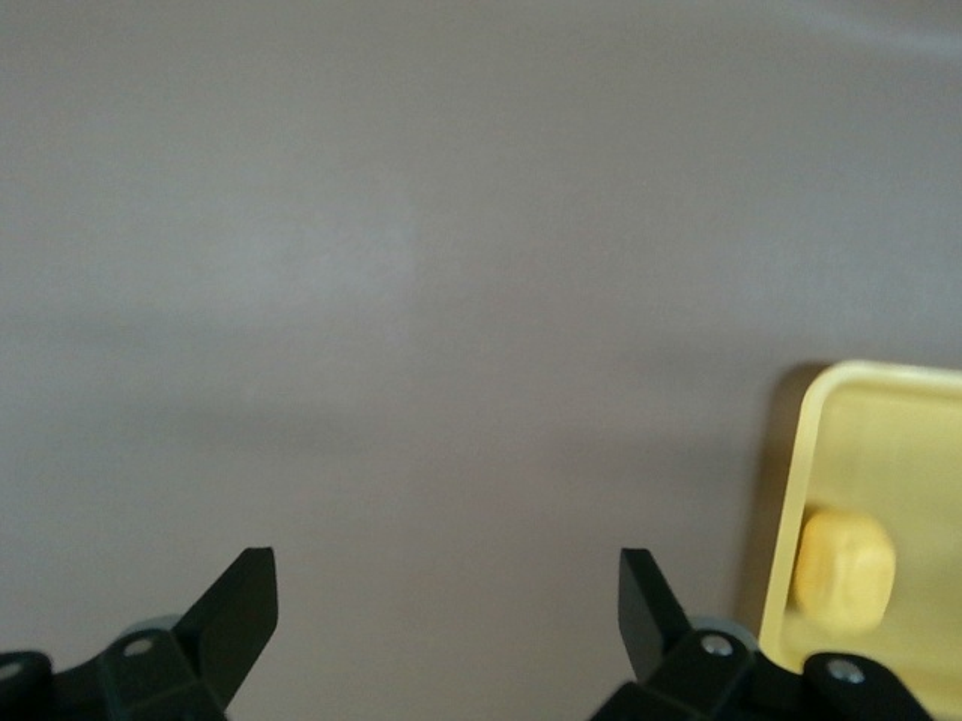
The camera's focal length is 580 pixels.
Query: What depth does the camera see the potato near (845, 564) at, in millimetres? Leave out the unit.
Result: 430
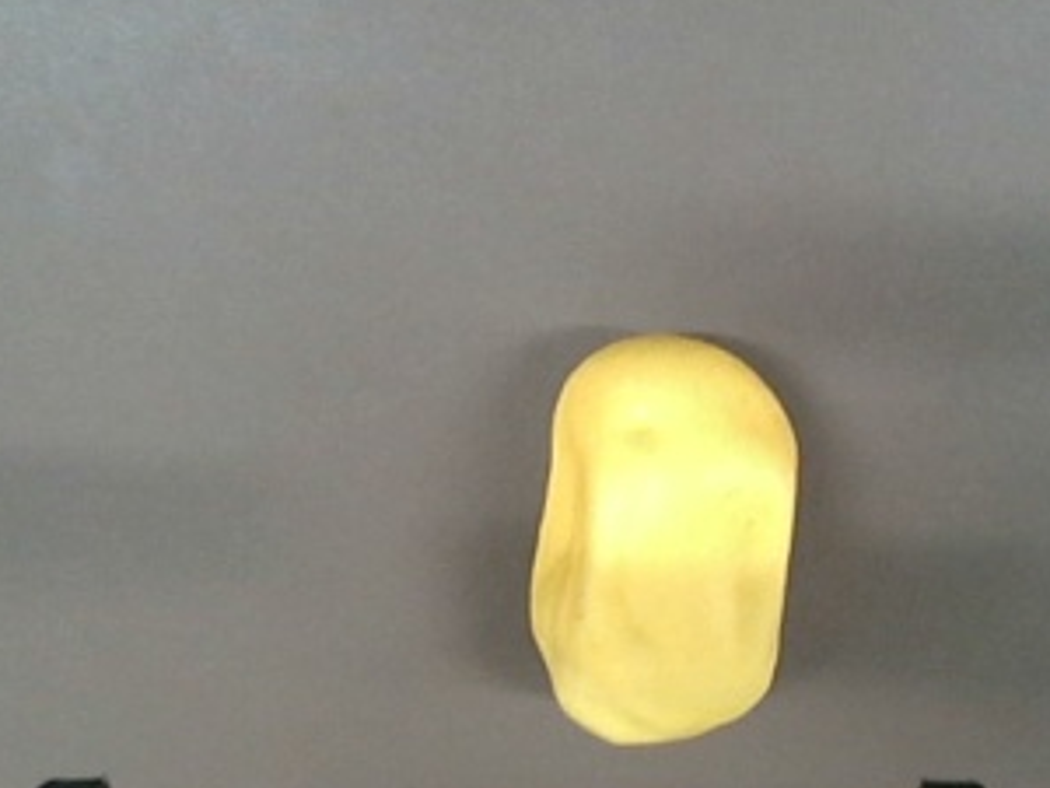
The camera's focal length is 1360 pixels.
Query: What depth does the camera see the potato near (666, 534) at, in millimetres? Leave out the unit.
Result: 290
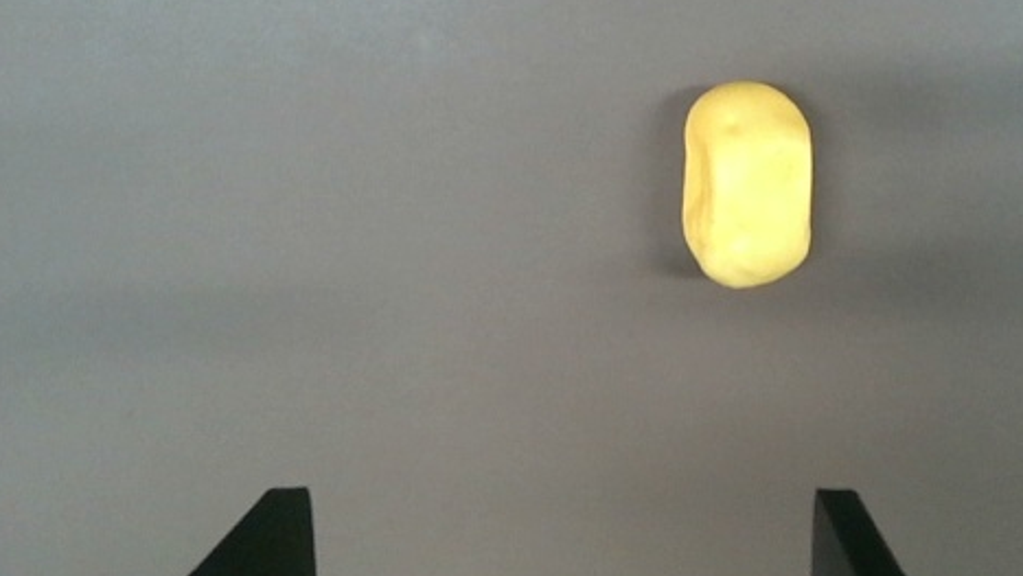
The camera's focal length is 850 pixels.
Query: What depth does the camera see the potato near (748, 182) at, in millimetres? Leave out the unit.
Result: 369
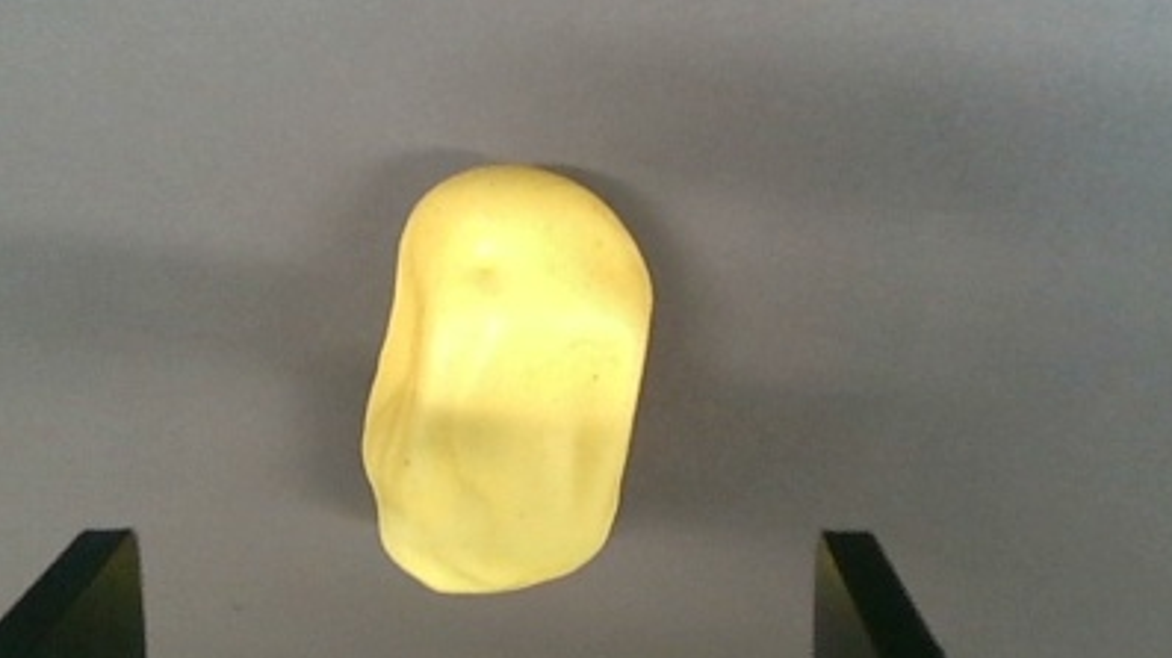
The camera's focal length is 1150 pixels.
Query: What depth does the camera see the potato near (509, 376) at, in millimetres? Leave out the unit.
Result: 227
